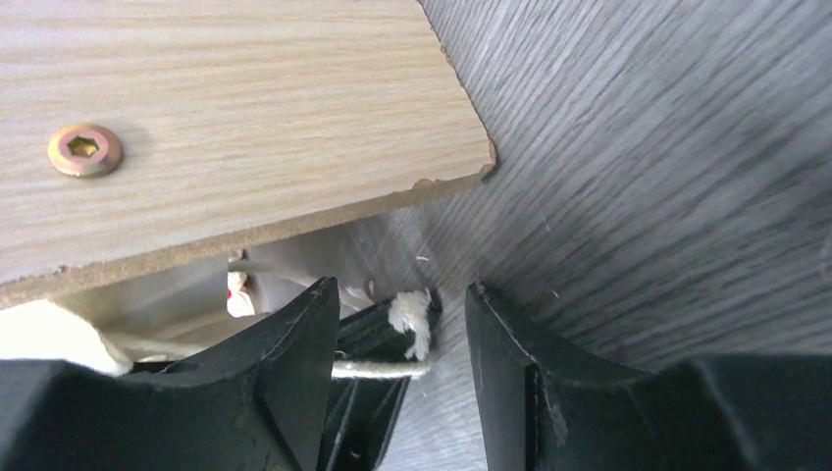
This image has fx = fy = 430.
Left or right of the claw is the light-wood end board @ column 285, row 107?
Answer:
left
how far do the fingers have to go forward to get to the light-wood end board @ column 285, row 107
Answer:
~1.2 centimetres
